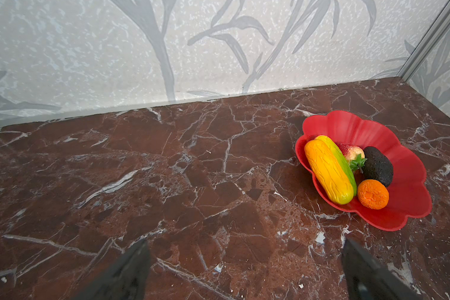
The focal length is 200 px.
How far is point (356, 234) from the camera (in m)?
0.35
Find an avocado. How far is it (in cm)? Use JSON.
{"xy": [377, 170], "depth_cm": 38.6}
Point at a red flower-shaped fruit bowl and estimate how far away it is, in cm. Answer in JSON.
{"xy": [341, 125], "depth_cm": 47.7}
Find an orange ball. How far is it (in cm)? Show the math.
Position in the image: (373, 192)
Edges: (371, 208), (374, 180)
Size in the image = sqrt((374 - 371)^2 + (208 - 180)^2) = 28 px
True size: about 4.8 cm
Distance from the camera = focal length * true size / size in the image = 200 * 4.8 / 28 = 34.3 cm
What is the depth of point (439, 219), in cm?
38.7
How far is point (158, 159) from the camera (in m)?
0.40
